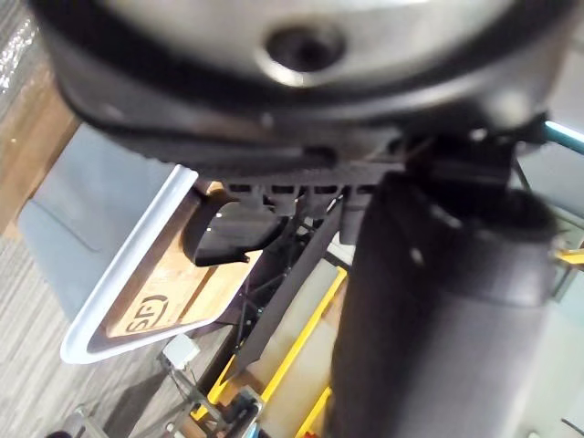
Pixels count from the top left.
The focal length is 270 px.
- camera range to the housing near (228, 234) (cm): 53.9
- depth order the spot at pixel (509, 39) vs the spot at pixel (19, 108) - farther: spot at pixel (19, 108)
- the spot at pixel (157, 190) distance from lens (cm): 39.7
